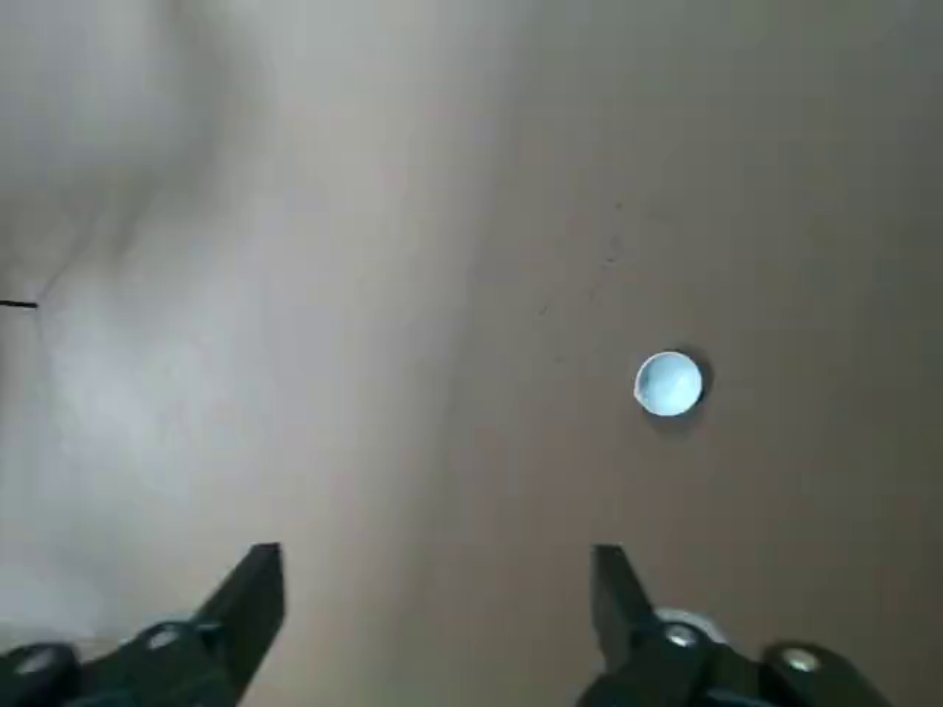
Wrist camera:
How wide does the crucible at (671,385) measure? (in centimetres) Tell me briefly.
The width of the crucible at (671,385) is 6.6 centimetres.
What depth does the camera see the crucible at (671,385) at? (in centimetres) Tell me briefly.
The distance between the lens and the crucible at (671,385) is 59.4 centimetres.
